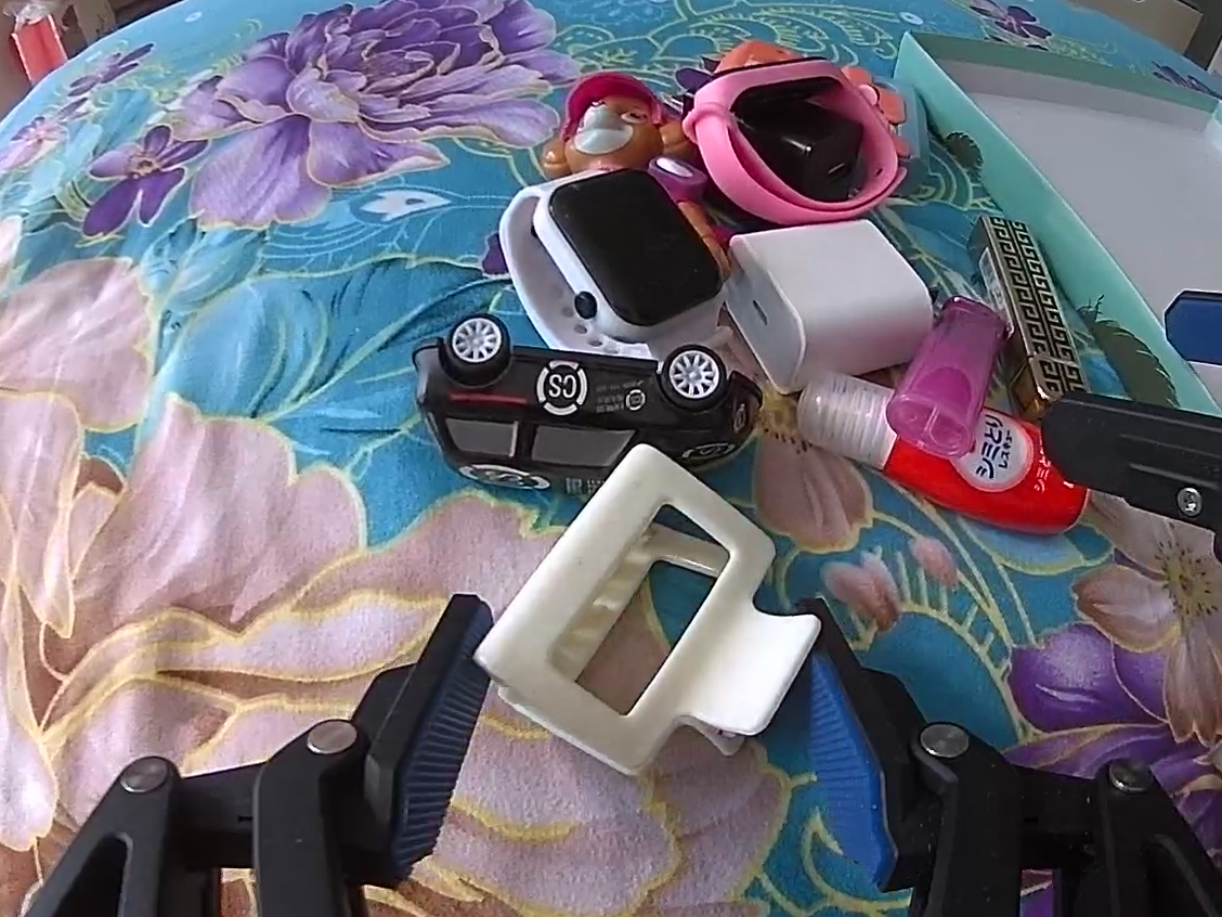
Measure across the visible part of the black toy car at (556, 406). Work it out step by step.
Real span ≈ 6.7 cm
Opposite edges: (416, 386), (748, 435)
Apparent span = √((748 - 416)² + (435 - 386)²) = 336 px
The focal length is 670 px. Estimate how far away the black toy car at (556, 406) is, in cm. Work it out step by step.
Depth = focal length · real span / apparent span = 670 · 6.7 / 336 = 13.4 cm
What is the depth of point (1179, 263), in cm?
21.1
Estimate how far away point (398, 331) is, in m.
0.171
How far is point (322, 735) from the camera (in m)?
0.074
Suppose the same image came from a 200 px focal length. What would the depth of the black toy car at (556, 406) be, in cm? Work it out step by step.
Depth = focal length · real span / apparent span = 200 · 6.7 / 336 = 4.0 cm
